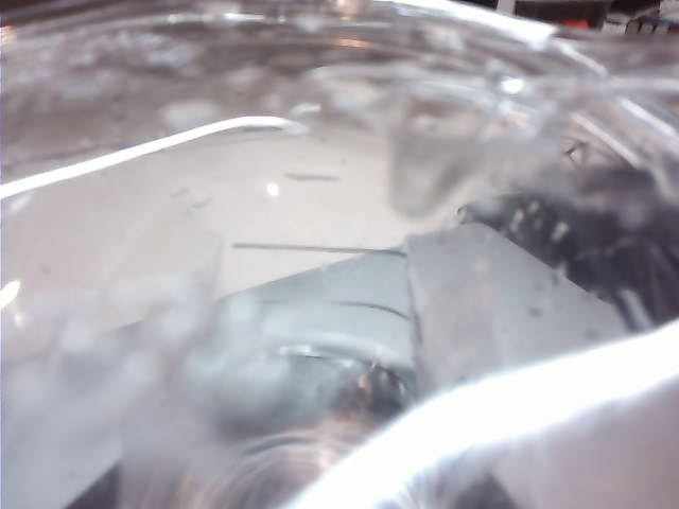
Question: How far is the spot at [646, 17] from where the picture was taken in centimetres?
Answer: around 66.8 cm

